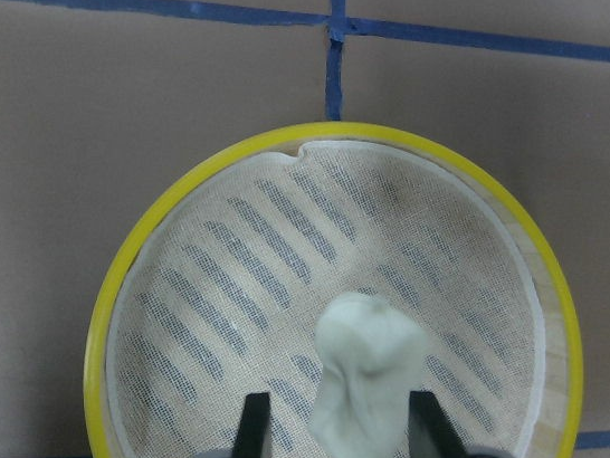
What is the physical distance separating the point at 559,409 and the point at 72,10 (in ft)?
1.048

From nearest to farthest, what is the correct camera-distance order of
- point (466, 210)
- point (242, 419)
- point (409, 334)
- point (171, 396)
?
1. point (242, 419)
2. point (409, 334)
3. point (171, 396)
4. point (466, 210)

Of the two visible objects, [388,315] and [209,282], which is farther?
[209,282]

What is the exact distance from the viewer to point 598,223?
1.046ft

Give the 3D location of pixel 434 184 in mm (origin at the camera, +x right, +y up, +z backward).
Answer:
(65, 22, -263)

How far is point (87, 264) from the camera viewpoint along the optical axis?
261 millimetres

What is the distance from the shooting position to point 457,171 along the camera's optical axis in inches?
10.07

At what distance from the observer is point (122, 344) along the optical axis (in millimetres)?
236

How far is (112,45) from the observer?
10.68 inches

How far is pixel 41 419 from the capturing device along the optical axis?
9.90 inches

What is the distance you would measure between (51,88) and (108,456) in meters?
0.180

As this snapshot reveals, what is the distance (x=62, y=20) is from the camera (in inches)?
10.52

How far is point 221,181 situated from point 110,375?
4.01 inches

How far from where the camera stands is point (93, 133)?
266mm

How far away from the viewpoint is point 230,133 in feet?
0.916

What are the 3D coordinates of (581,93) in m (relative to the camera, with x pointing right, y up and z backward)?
(0.171, 0.084, -0.323)

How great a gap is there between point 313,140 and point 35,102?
0.143 metres

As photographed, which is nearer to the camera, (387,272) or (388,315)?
(388,315)

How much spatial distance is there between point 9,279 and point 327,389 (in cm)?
16.5

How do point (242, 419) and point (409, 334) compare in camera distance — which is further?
point (409, 334)

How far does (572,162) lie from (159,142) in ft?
0.800

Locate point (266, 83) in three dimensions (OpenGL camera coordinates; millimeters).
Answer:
(-21, 80, -285)

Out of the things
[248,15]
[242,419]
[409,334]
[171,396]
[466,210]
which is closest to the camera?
[242,419]
